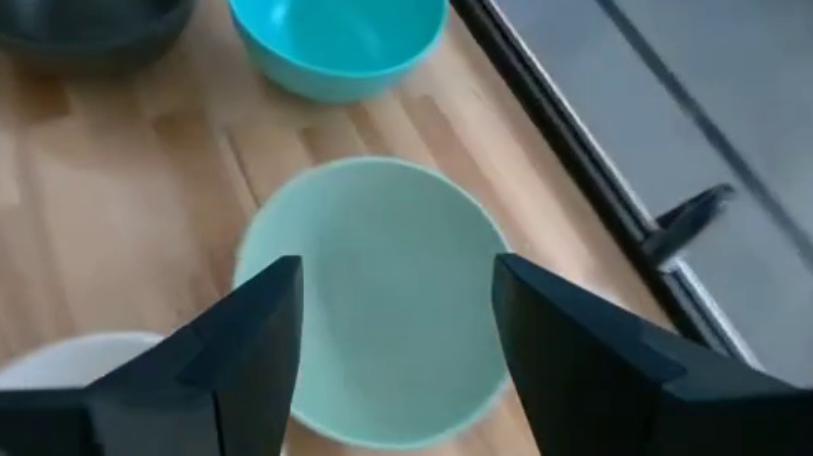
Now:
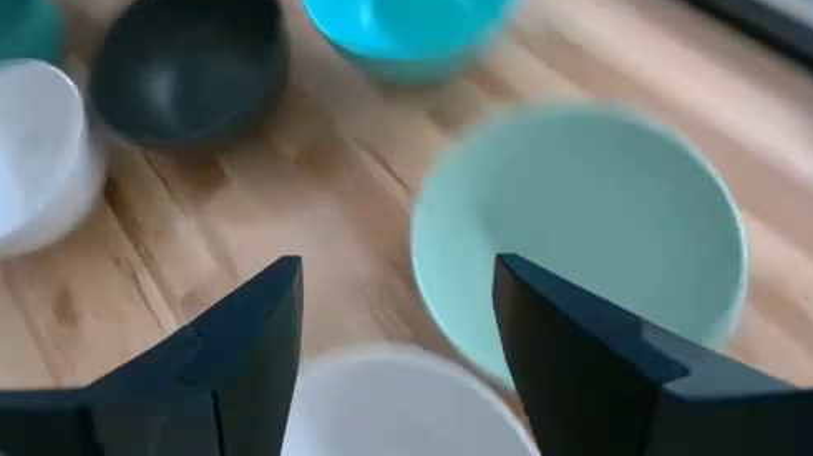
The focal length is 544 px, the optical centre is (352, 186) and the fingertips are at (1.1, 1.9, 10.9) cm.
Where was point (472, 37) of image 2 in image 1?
[367, 76]
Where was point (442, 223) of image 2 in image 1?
[279, 234]
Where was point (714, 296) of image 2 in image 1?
[469, 393]
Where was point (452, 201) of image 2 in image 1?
[295, 220]
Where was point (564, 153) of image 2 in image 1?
[409, 213]
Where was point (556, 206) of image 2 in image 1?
[384, 256]
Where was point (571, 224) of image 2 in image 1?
[390, 277]
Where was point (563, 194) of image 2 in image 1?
[393, 248]
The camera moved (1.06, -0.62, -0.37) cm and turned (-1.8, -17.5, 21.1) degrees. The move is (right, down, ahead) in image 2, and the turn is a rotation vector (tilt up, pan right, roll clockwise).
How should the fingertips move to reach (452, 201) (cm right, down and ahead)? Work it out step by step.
Same point in image 1: (295, 220)
Lens distortion: small
With the camera's turn undone = (295, 220) rotated by (1.8, 17.5, -21.1) degrees = (472, 191)
Disparity in x = 472 − 452 = 20 px
Pixels from centre = 472 − 352 = 120 px
Depth = (focal length × move right − pixels from centre × move ahead) / disparity = (544 × 1.06 − 120 × (-0.37)) / 20 = (576.64 − (-44.4)) / 20 = 621.04 / 20 = 31.1 cm
Right of the camera = (x − centre x) × depth / focal length = (452 − 352) × 31.1 / 544 = 5.7 cm
Down from the camera = (y − centre y) × depth / focal length = (201 − 186) × 31.1 / 544 = 0.9 cm
From the fingertips = (right, down, depth) − fingertips = (5.7, 0.9, 31.1) − (1.1, 1.9, 10.9) = (4.6, -1.0, 20.2) cm
Is that point where the fingertips would close? no
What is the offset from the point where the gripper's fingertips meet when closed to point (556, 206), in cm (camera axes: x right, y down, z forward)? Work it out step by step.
Same point in image 1: (384, 256)
Lens distortion: small
With the camera's turn undone = (384, 256) rotated by (1.8, 17.5, -21.1) degrees = (577, 194)
Disparity in x = 577 − 556 = 21 px
Pixels from centre = 577 − 352 = 225 px
Depth = (focal length × move right − pixels from centre × move ahead) / disparity = (544 × 1.06 − 225 × (-0.37)) / 21 = (576.64 − (-83.25)) / 21 = 659.89 / 21 = 31.4 cm
Right of the camera = (x − centre x) × depth / focal length = (556 − 352) × 31.4 / 544 = 11.8 cm
Down from the camera = (y − centre y) × depth / focal length = (206 − 186) × 31.4 / 544 = 1.2 cm
From the fingertips = (right, down, depth) − fingertips = (11.8, 1.2, 31.4) − (1.1, 1.9, 10.9) = (10.7, -0.7, 20.5) cm
Is that point where the fingertips would close? no
